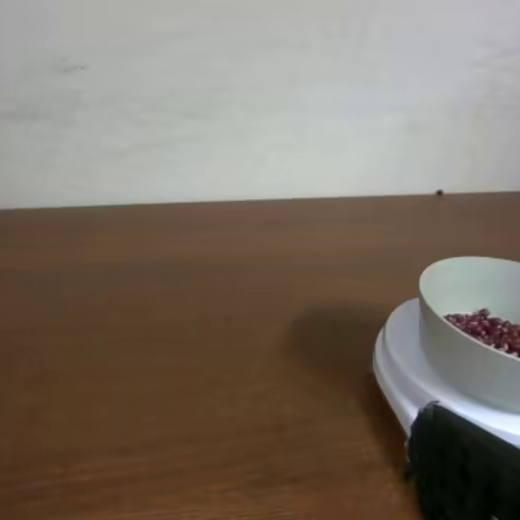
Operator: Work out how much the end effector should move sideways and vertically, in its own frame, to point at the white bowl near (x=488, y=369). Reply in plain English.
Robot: It's 165 mm right and 100 mm down.
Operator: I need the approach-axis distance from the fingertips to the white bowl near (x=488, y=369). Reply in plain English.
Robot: Roughly 141 mm.
